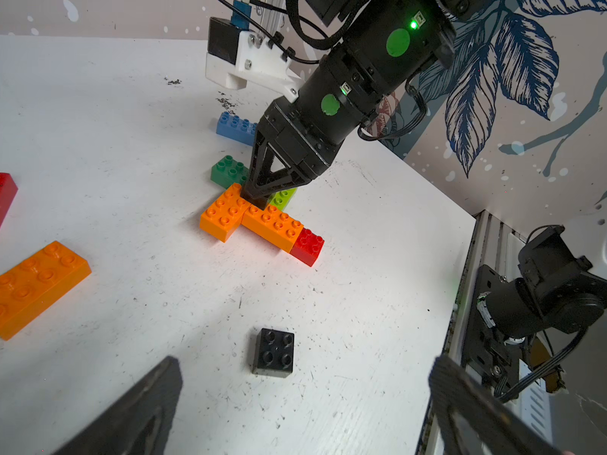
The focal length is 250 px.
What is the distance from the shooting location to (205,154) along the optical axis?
36.5 centimetres

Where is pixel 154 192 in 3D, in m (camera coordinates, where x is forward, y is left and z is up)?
(0.297, 0.173, 0.038)

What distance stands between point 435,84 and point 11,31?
2.438ft

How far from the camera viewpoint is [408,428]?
0.25 meters

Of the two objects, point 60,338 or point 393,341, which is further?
point 393,341

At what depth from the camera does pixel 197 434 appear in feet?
0.63

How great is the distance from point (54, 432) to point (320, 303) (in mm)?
223

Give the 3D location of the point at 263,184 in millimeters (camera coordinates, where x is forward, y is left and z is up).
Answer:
(269, 42, 43)

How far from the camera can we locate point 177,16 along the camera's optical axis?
54.2 centimetres

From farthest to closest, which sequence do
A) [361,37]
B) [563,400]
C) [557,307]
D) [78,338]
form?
[563,400] → [557,307] → [78,338] → [361,37]

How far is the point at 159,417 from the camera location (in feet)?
0.28

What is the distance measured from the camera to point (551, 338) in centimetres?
40.3

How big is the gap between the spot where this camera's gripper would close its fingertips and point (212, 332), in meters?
0.17

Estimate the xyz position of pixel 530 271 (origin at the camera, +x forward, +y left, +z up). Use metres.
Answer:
(0.313, -0.278, -0.051)

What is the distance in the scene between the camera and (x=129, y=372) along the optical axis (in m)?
0.20

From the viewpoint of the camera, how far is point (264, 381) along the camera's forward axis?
227 mm

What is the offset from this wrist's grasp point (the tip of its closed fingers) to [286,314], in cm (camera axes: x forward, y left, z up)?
(17.4, 1.9, -3.7)

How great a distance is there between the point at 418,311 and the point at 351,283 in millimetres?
100

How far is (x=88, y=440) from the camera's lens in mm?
61

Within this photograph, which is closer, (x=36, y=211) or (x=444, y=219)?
(x=36, y=211)

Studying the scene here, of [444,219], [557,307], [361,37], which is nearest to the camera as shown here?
[361,37]

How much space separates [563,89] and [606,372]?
17.30 inches

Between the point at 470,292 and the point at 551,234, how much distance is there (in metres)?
0.14

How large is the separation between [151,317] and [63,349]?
5.7 centimetres

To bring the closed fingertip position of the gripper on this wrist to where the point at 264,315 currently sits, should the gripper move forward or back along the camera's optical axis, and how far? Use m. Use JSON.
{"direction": "forward", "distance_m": 0.165}

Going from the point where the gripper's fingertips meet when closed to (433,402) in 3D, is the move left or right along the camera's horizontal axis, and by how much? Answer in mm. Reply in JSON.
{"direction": "right", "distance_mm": 47}

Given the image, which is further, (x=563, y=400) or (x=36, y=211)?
(x=563, y=400)
